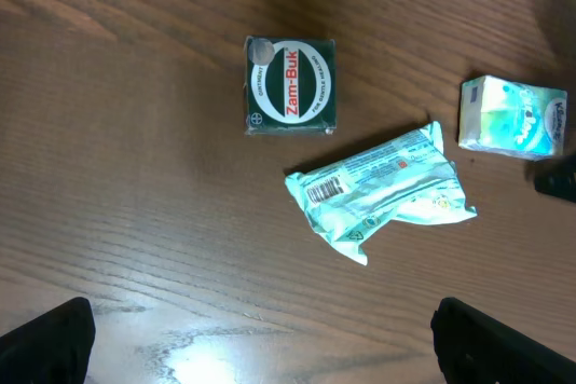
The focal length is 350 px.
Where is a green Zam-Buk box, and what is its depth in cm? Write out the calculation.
Position in the image: (291, 64)
Opposite edges: (290, 39), (290, 134)
Span in pixels = 134 - 39 = 95 px
Physical span ≈ 6.4 cm
Depth = focal length * physical span / span in pixels = 350 * 6.4 / 95 = 23.6 cm
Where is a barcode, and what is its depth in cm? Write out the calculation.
Position in the image: (327, 189)
Opposite edges: (309, 197), (340, 183)
Span in pixels = sqrt((340 - 309)^2 + (197 - 183)^2) = 34 px
Physical span ≈ 2.4 cm
Depth = focal length * physical span / span in pixels = 350 * 2.4 / 34 = 24.7 cm
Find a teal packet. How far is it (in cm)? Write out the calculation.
Position in the image: (392, 183)
Opposite edges: (311, 226), (454, 167)
Span in pixels = sqrt((454 - 311)^2 + (226 - 167)^2) = 155 px
Physical span ≈ 10.8 cm
Depth = focal length * physical span / span in pixels = 350 * 10.8 / 155 = 24.4 cm
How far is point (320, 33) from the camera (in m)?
0.265
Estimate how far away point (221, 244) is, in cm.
26.0
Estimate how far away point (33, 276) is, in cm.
24.2
